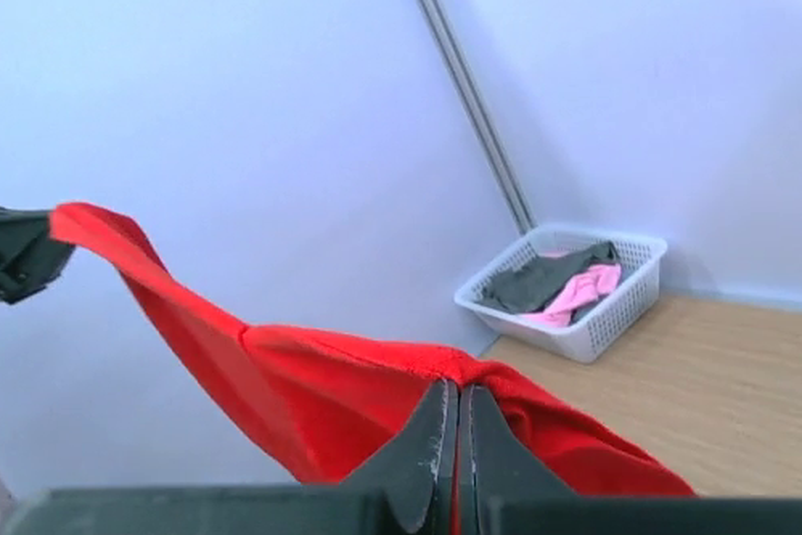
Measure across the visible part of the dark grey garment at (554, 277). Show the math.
Actual span ~ 25.8 cm
Opposite edges: (486, 305), (615, 253)
Apparent span = sqrt((615 - 486)**2 + (305 - 253)**2) = 139 px
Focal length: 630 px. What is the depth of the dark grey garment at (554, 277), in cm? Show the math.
Distance = focal length * actual span / apparent span = 630 * 25.8 / 139 = 116.9 cm
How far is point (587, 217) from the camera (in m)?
1.182
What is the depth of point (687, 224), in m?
1.019
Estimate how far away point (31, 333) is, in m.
0.812
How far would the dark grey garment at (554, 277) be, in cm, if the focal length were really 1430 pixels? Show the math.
Distance = focal length * actual span / apparent span = 1430 * 25.8 / 139 = 265.4 cm
